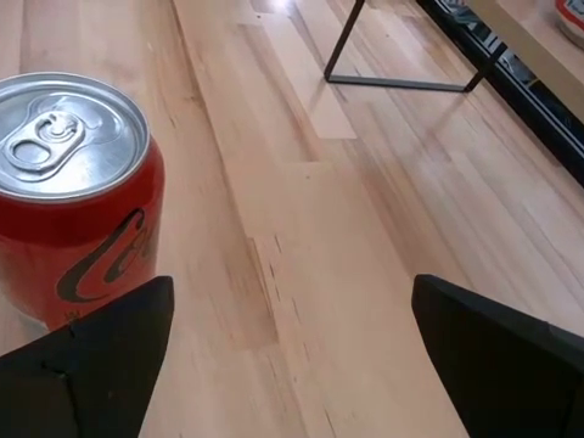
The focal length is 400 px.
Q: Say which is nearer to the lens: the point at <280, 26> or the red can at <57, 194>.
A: red can at <57, 194>
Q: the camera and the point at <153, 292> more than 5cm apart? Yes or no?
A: yes
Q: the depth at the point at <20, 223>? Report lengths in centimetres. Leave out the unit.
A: 10.3
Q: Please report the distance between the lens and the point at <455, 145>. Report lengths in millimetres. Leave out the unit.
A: 415
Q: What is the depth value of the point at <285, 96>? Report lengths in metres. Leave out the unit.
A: 0.372
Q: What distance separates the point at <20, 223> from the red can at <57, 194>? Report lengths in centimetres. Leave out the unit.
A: 1.4
